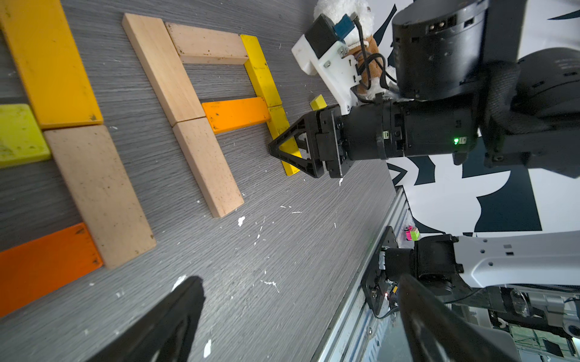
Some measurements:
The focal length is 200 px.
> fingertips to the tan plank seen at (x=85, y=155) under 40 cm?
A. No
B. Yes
B
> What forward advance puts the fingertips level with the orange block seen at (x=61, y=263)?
2.0 cm
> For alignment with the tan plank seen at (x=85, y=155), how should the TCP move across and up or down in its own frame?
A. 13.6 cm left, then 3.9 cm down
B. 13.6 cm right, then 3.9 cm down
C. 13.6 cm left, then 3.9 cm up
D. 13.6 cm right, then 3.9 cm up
C
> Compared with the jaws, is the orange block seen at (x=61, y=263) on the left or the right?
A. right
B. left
B
